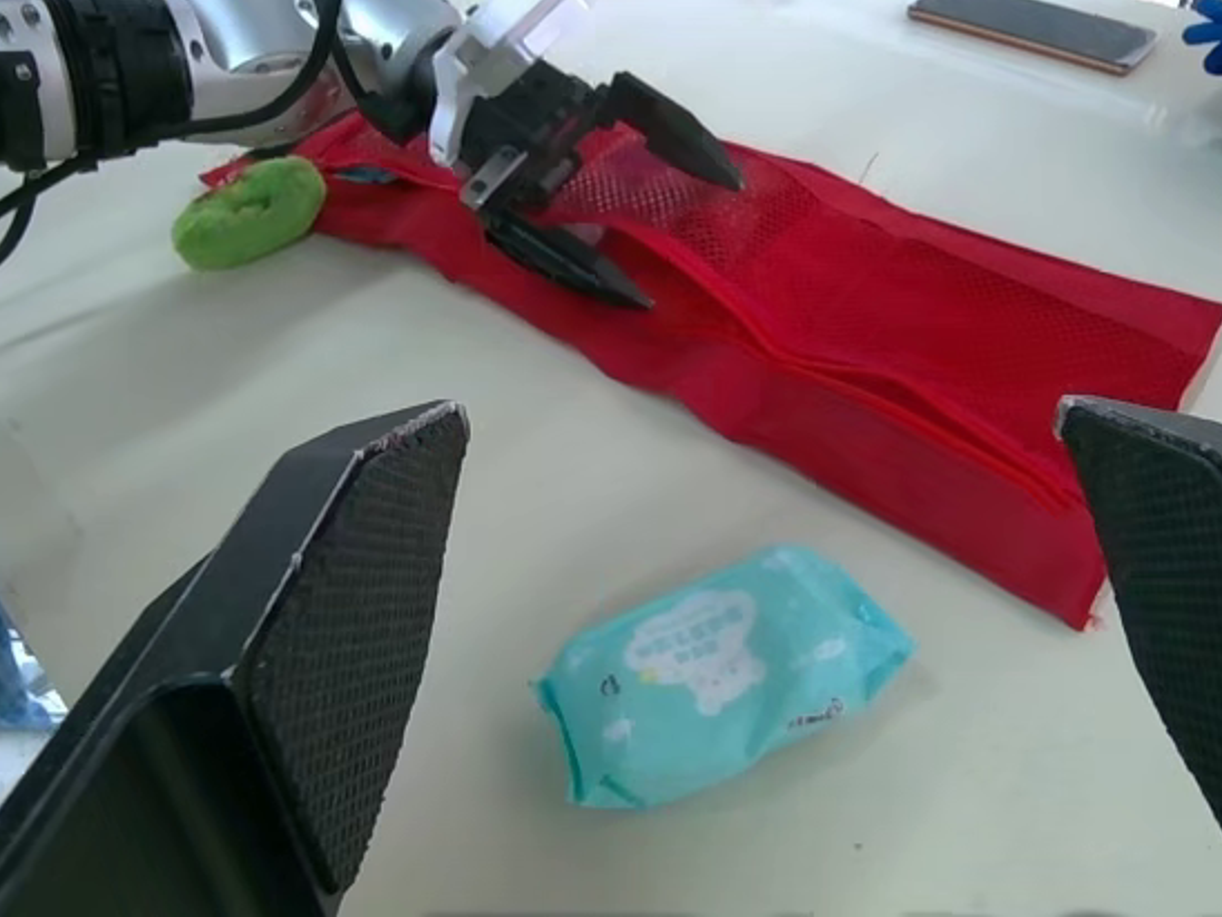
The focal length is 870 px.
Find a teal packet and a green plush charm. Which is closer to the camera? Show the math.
Teal packet: pixel (739, 665), depth ≈ 23.7 cm
Green plush charm: pixel (262, 213), depth ≈ 40.7 cm
Comparison: 23.7 < 40.7
Answer: teal packet
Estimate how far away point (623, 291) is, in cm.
36.4
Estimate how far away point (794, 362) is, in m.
0.34
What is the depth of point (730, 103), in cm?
50.5
